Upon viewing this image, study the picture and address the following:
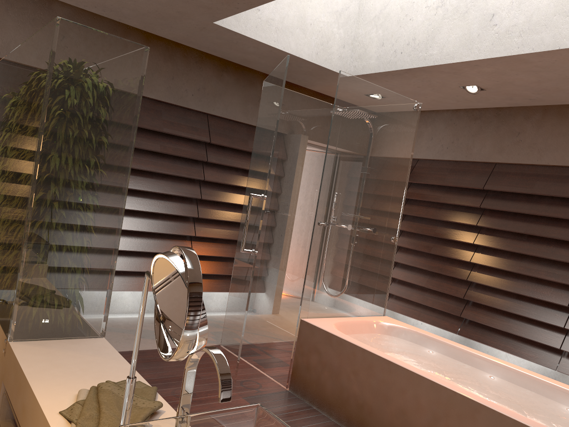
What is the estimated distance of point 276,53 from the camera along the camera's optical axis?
423cm

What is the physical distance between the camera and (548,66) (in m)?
3.45

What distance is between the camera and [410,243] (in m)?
5.67

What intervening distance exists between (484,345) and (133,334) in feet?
11.3

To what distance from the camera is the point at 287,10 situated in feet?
13.4

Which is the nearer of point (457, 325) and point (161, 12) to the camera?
point (161, 12)

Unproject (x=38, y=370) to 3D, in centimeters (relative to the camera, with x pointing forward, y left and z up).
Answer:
(162, 81, -52)

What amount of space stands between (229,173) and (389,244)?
2021 millimetres

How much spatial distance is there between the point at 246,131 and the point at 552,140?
2992mm

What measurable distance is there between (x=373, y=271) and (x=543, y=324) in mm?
1914

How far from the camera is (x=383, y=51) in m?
4.26

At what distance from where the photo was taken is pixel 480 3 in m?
3.58

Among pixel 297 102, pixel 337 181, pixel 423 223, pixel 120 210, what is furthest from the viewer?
pixel 423 223

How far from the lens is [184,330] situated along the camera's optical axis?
722 millimetres

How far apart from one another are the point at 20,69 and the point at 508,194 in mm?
4351

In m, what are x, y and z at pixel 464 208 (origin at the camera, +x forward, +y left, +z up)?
(5.25, -1.92, 0.06)

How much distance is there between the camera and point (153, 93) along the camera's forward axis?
457 centimetres

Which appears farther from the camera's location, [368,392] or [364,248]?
[364,248]

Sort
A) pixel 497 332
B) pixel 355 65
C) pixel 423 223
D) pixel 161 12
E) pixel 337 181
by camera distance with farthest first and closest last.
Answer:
pixel 423 223 > pixel 497 332 > pixel 355 65 > pixel 161 12 > pixel 337 181

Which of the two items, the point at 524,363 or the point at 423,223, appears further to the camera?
the point at 423,223

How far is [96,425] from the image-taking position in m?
1.29

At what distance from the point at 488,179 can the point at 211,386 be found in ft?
11.4

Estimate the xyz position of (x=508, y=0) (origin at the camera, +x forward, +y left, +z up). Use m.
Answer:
(3.41, -1.55, 1.47)
